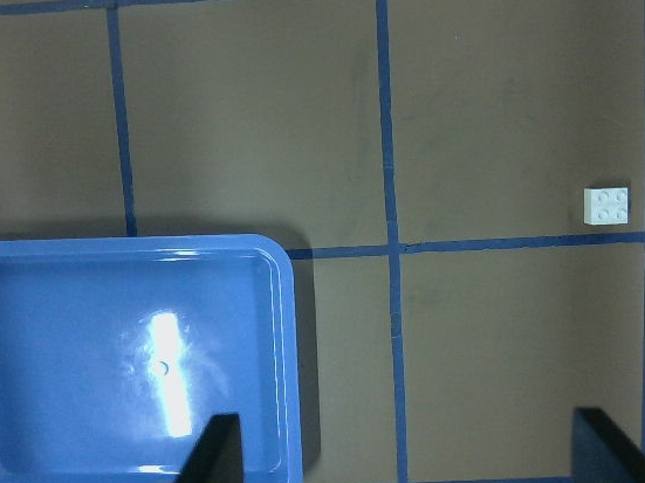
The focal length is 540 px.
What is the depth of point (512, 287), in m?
0.512
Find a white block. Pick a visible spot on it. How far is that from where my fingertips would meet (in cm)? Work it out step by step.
Where the fingertips would meet: pixel (402, 422), depth ~ 16.0 cm
White block: pixel (606, 204), depth ~ 48.2 cm
Forward = object depth - fingertip depth = 48.2 - 16.0 = 32.2 cm
Right of the fingertips ~ 20.4 cm
Down from the fingertips ~ -7.8 cm
Distance = sqrt(forward**2 + right**2 + down**2) = sqrt(32.2**2 + 20.4**2 + (-7.8)**2) = 38.9 cm
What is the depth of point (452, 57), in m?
0.488
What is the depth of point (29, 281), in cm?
52.0
